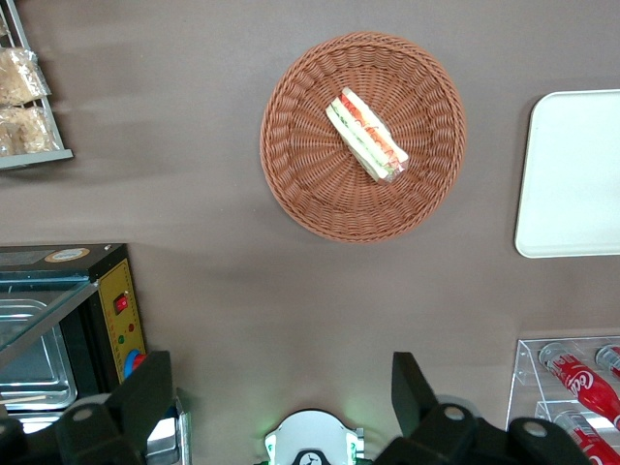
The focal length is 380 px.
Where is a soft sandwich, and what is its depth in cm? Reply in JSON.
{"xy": [366, 136], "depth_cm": 49.2}
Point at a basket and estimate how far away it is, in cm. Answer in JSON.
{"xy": [308, 189], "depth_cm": 59.5}
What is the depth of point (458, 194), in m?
0.611
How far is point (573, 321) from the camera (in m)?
0.682
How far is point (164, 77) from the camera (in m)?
0.557
